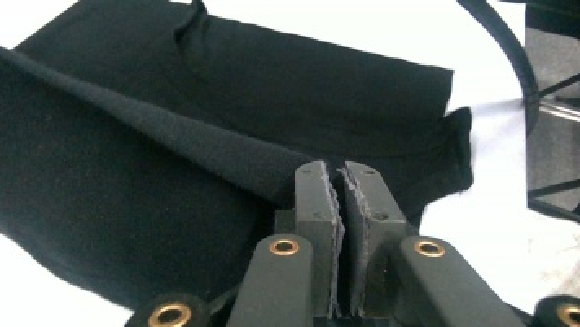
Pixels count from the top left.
For this image, is the camera closer to the cloth @ (204, 80) or not, when compared with the point at (411, 296)? (Y/N) N.
ok so the point at (259, 17) and the point at (491, 318), which one is further away from the camera in this shot The point at (259, 17).
please estimate depth for the point at (445, 62) 290 millimetres.
Tell me if the point at (401, 135) is farther away than the point at (538, 57). (Y/N) N.
What's the camera depth reading for the point at (504, 191)? 218 millimetres.
Find the distance between the cloth @ (204, 80) and the point at (504, 191). 219 millimetres.
